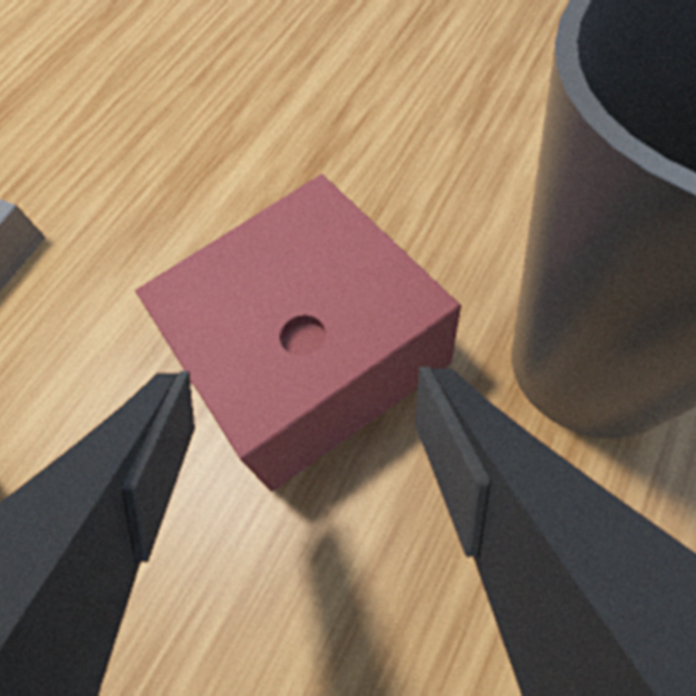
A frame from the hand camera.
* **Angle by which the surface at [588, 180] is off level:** 84°
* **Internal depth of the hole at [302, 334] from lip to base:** 0.005 metres
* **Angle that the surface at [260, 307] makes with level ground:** 0°
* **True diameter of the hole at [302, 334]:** 0.012 metres
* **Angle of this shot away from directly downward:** 28°
